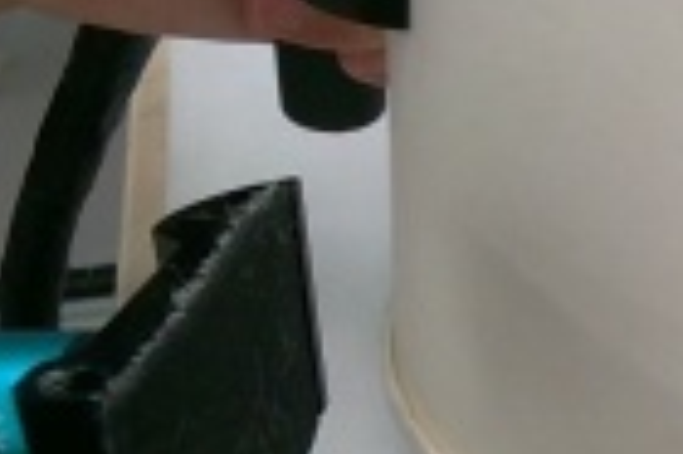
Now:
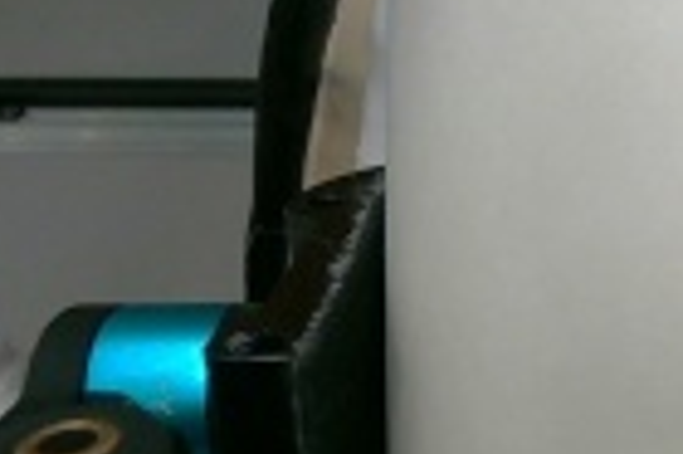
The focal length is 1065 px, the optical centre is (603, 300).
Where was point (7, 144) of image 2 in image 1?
out of view
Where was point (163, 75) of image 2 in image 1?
out of view
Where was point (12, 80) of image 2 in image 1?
out of view
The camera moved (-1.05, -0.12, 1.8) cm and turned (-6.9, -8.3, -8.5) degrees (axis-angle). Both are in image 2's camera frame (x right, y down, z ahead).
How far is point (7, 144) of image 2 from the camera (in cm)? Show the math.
Same point in image 1: out of view, so can't triangulate
Depth ≈ 125.1 cm
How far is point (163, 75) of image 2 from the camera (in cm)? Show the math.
Same point in image 1: out of view, so can't triangulate
Depth ≈ 133.9 cm
